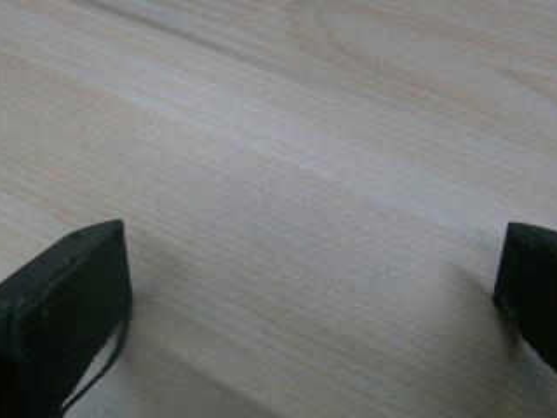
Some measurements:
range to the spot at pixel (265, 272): 101 mm
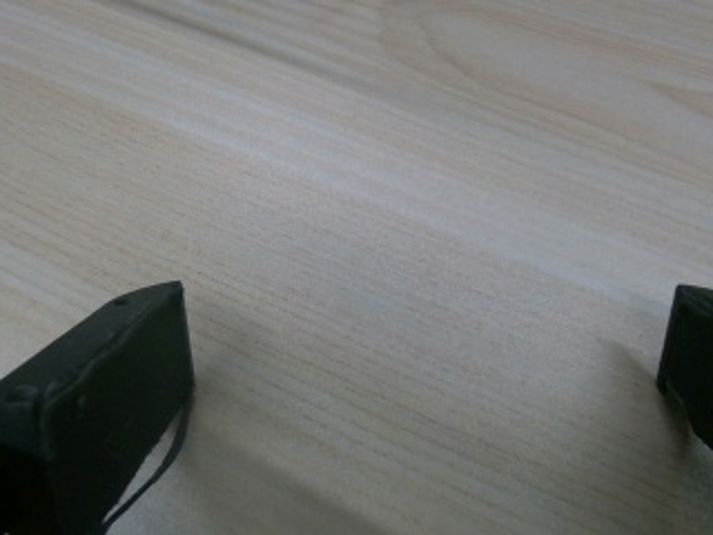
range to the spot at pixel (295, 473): 91 mm
